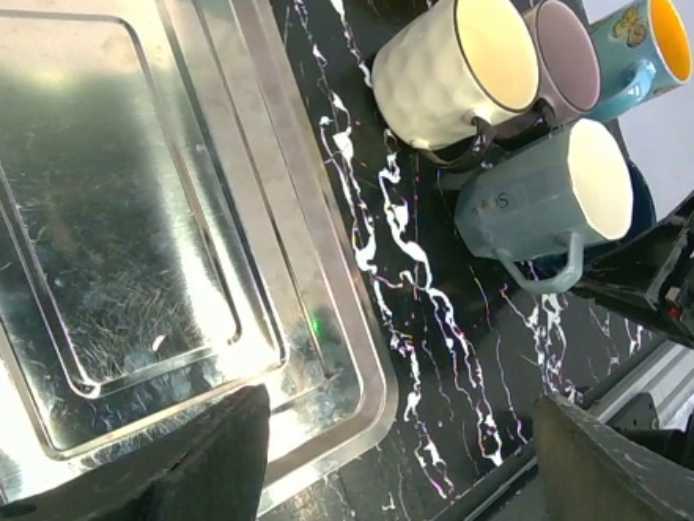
Operator: Which half of the photo could you skip when looking for the handle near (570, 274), left or right?
Robot: left
Operator: Scanning the photo from its left edge to its right, does the centre come before or after the handle?
Robot: before
Operator: Suppose the image is cut down the middle and the two halves trade places. Would the mug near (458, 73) then sit in the left-hand half?
Robot: yes
Operator: With image rows numbered from the top starting at zero, is the row number of the mug larger than that of the handle?
Robot: no
Operator: A graduated filter darkens the photo progressively toward its bottom edge. Which of the mug or the handle gets darkened more?
Robot: the handle
Operator: In an upside-down mirrored copy of this picture, flipped only top to bottom, which half holds the mug: right or left?
Robot: right
